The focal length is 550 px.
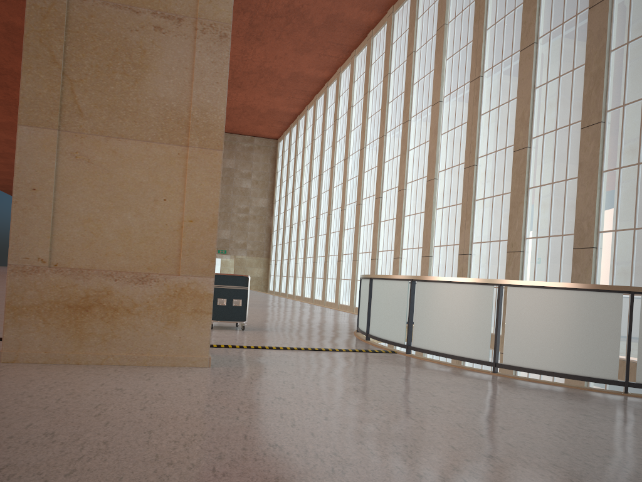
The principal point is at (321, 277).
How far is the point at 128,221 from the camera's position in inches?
342

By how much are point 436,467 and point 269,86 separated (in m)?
45.4

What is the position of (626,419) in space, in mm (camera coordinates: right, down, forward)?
(3937, 1833, 7161)

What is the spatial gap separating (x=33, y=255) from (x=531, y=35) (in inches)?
684

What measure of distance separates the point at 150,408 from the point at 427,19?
86.0ft

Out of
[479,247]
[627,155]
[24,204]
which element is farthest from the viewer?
[479,247]

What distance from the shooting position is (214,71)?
8975 millimetres

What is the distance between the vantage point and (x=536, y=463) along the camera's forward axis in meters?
5.03

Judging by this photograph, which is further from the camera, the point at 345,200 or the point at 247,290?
the point at 345,200

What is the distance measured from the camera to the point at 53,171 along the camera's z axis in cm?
835

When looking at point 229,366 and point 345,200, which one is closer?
point 229,366

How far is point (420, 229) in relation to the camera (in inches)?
1038

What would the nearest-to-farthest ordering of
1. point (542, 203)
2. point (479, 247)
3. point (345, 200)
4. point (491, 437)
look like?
1. point (491, 437)
2. point (542, 203)
3. point (479, 247)
4. point (345, 200)

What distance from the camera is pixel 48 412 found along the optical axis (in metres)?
5.64

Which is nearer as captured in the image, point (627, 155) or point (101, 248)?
point (101, 248)

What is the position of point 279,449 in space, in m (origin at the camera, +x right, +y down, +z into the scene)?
(-0.37, 1.53, 4.93)

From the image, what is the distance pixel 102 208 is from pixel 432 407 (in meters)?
5.71

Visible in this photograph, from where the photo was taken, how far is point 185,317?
29.2ft

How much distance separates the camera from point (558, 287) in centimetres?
965

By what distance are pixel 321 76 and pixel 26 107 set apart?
37.6 meters

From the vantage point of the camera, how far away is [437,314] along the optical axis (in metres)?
11.6

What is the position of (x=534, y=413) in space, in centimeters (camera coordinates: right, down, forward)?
(276, 175, 717)

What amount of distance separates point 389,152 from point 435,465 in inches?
1082
